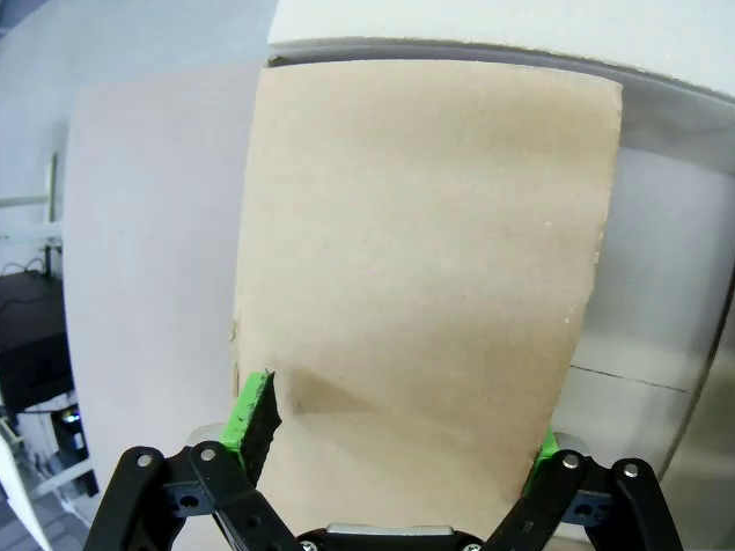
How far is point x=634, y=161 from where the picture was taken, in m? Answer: 0.181 m.
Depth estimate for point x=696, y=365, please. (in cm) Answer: 18.1 cm.
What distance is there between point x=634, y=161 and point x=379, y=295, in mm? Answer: 157 mm.
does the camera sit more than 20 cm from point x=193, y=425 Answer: Yes.
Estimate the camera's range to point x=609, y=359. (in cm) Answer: 20.3 cm.
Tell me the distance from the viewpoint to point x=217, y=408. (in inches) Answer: 12.8 in.
